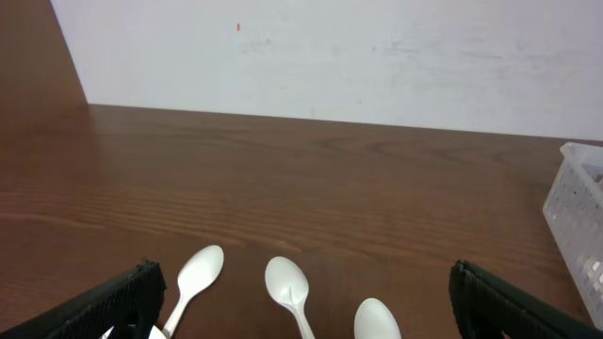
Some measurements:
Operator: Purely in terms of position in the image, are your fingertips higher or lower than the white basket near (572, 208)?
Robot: In the image, the fingertips appear lower than the white basket near (572, 208).
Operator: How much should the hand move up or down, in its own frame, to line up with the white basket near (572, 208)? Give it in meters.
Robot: You'd move 0.103 meters down.
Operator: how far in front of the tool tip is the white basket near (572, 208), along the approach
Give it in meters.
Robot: 0.197 meters from the fingertips.
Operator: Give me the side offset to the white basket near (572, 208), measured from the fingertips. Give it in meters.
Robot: Just about 0.282 meters right.
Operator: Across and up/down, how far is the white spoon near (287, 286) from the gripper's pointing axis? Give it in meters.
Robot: It's 0.014 meters left and 0.144 meters down.
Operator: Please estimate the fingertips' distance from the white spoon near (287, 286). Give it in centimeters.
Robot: approx 19.5 centimeters
